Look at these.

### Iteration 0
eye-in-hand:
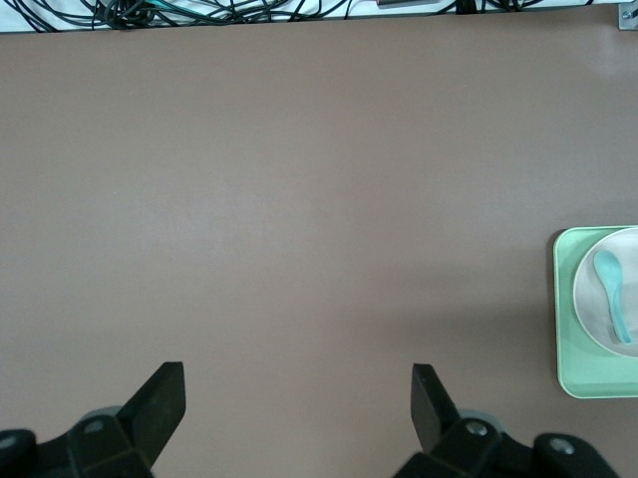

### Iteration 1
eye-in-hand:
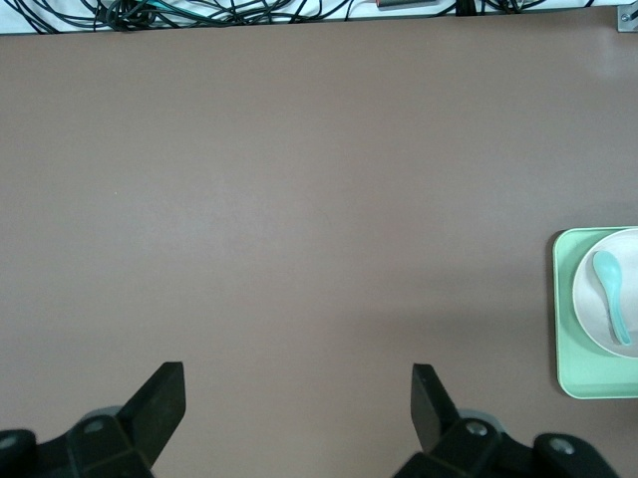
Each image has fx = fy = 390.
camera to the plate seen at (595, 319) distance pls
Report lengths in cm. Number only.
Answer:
58.6
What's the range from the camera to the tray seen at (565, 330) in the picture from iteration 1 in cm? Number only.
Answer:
59.2
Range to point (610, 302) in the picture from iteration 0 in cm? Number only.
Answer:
58.0
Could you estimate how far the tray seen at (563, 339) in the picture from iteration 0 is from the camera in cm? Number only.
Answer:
59.1
